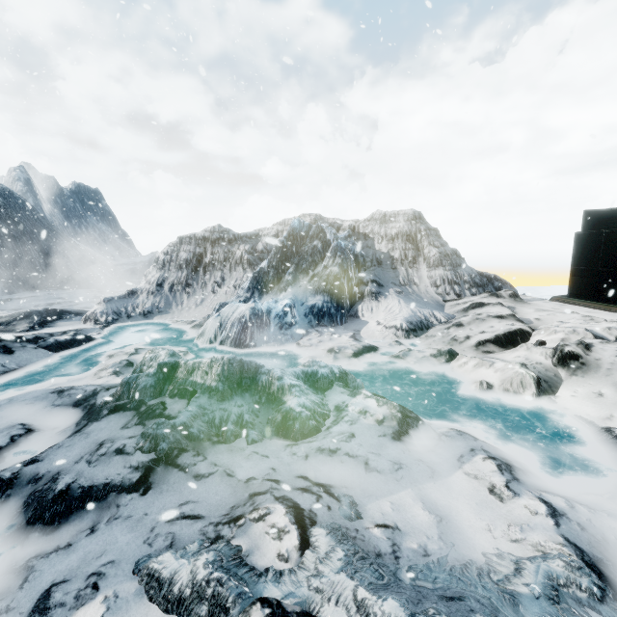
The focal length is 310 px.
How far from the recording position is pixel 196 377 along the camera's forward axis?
249 inches

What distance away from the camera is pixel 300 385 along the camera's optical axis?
6312 millimetres

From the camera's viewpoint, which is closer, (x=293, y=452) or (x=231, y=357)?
(x=293, y=452)

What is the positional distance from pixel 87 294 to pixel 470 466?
30.3 metres

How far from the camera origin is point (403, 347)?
10.5 meters

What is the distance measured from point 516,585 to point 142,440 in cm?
500

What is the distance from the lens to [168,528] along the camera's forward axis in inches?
141

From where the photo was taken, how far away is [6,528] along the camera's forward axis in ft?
12.7

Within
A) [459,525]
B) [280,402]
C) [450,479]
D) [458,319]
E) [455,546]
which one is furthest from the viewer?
[458,319]

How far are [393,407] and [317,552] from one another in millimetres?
3202

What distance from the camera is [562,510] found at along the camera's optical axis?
3832 millimetres

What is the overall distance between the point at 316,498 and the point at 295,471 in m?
0.77

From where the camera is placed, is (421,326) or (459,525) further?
(421,326)

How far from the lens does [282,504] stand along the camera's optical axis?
3.70 meters

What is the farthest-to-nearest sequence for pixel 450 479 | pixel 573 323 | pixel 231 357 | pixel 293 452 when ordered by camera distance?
1. pixel 573 323
2. pixel 231 357
3. pixel 293 452
4. pixel 450 479

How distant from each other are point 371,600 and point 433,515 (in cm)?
166

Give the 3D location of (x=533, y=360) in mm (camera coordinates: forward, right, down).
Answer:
(7680, 5604, 1284)

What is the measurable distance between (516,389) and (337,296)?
8.38 metres

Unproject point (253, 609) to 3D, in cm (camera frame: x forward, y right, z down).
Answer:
(261, -47, 254)

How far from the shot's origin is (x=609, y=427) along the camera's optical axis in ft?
18.1

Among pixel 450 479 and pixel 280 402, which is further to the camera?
pixel 280 402

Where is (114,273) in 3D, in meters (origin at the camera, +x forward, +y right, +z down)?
(41.47, -26.11, -4.73)

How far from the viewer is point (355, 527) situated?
357 centimetres
